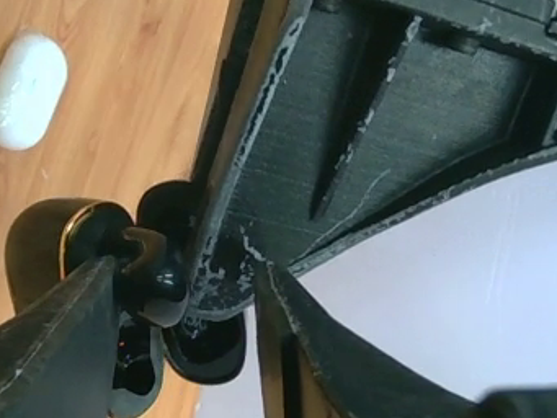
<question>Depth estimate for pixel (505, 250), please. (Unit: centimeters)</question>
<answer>about 61.7 centimeters</answer>
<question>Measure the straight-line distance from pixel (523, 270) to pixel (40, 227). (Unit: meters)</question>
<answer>about 0.528 meters</answer>
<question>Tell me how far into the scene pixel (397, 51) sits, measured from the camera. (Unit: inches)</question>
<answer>about 5.3 inches</answer>
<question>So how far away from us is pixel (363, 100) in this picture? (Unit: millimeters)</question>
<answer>about 142 millimeters</answer>
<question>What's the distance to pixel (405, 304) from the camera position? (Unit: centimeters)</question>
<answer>about 63.1 centimeters</answer>
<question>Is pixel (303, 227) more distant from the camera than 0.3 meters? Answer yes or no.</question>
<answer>no</answer>
